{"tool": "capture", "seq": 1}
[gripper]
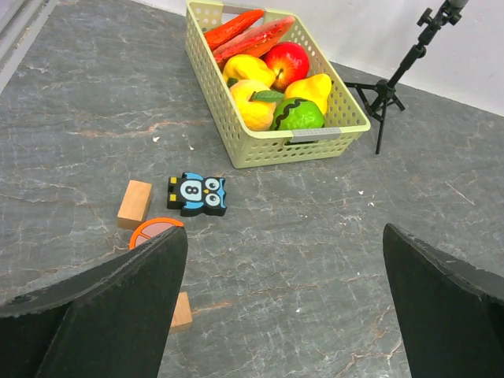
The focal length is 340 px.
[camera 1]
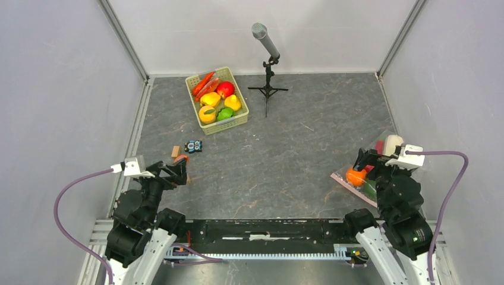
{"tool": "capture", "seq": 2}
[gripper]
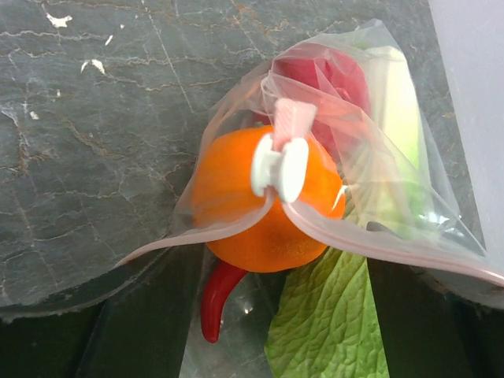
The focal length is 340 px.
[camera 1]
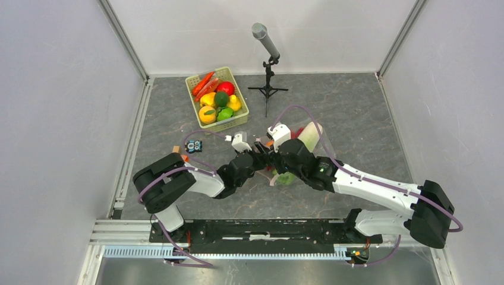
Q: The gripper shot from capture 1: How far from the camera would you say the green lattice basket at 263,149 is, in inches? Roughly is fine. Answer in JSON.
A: {"answer_in": 18}
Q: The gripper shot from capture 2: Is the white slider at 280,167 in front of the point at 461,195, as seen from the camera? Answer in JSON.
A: {"answer": true}
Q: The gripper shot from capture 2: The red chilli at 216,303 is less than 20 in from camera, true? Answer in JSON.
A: {"answer": true}
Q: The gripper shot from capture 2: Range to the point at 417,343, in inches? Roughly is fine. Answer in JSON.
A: {"answer_in": 3}
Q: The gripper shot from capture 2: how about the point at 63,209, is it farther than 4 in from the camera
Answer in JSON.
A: {"answer": true}
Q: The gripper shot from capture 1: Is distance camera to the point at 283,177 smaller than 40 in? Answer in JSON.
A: {"answer": true}
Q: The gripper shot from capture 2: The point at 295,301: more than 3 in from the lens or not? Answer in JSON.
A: {"answer": true}
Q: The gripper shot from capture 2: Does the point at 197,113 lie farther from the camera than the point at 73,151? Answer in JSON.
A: {"answer": true}
